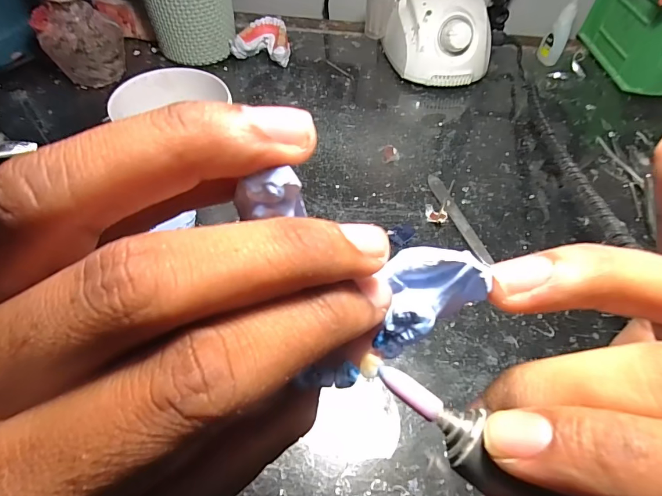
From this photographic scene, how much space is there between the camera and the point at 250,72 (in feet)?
1.493

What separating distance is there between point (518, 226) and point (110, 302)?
1.095ft

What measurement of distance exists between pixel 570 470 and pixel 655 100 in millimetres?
535

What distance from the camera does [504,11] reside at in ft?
1.622

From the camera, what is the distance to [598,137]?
0.402 metres

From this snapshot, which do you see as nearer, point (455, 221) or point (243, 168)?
point (243, 168)

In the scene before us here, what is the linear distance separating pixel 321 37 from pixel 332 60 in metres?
0.057

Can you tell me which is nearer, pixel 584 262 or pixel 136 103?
pixel 584 262

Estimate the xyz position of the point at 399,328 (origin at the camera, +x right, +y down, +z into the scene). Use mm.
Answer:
(17, 20, 97)

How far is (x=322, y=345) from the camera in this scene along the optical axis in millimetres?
79

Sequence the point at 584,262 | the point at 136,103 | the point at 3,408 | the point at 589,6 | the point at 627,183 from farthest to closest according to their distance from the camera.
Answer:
the point at 589,6 → the point at 627,183 → the point at 136,103 → the point at 584,262 → the point at 3,408

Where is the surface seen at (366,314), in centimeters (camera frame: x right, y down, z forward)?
(0.8, 1.5, 8.9)

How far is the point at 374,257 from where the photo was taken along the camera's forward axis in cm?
8.7

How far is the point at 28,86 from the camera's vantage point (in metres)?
0.445

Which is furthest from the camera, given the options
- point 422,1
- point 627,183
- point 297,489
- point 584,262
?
point 422,1

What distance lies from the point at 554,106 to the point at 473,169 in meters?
0.156

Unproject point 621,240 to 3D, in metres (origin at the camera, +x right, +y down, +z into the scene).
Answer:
(0.182, -0.005, 0.242)

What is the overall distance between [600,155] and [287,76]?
1.125 feet

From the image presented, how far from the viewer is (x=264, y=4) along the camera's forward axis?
0.544 metres

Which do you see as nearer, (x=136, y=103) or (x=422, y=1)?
(x=136, y=103)

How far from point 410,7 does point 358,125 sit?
0.148 metres

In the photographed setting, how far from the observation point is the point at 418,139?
395 mm

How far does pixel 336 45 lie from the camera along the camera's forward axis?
0.498m
